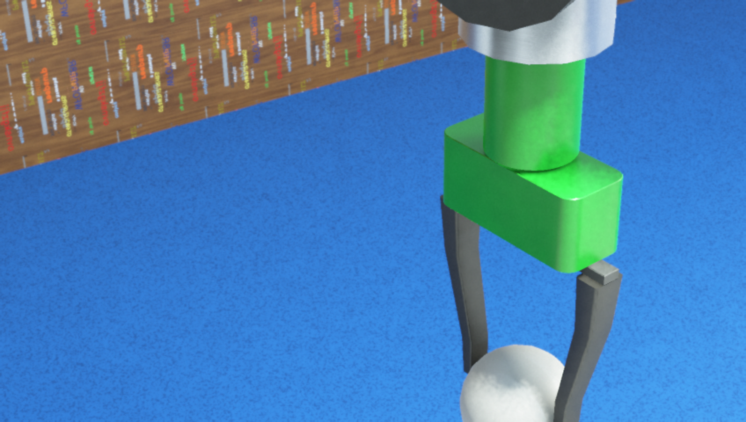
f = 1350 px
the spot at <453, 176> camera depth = 0.71m
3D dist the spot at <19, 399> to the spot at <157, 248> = 0.56m
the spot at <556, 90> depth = 0.64m
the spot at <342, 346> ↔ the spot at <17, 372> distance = 0.63m
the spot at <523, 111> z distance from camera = 0.65m
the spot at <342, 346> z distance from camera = 2.67m
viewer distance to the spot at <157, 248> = 3.00m
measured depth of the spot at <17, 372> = 2.63m
